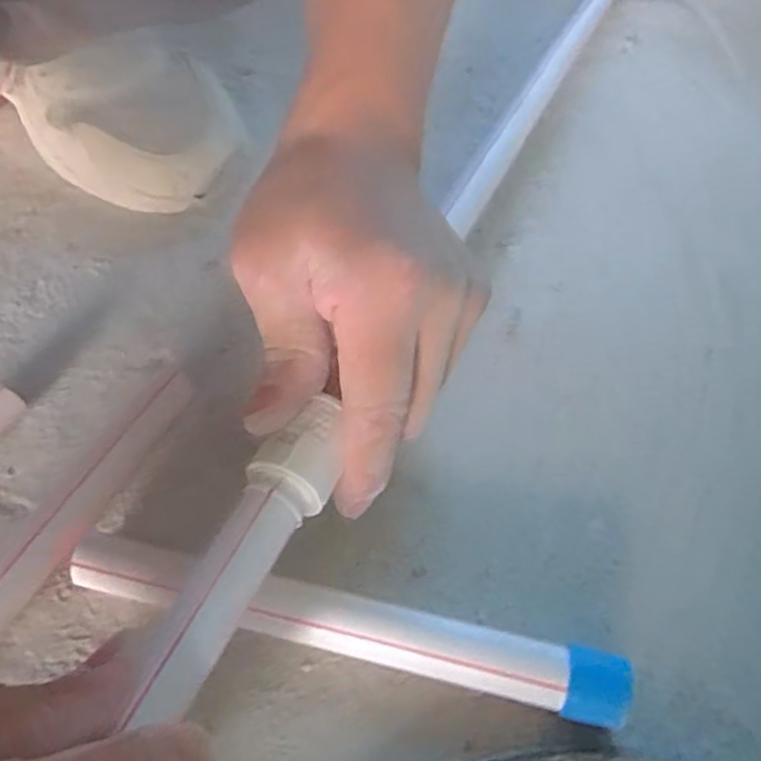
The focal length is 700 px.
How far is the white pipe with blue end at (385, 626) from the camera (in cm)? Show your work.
Opposite edges: (78, 547), (630, 699)
Actual size ≈ 20.0 cm
Apparent size = sqrt((630 - 78)^2 + (699 - 547)^2) = 573 px
Distance = focal length * actual size / apparent size = 700 * 20.0 / 573 = 24.4 cm
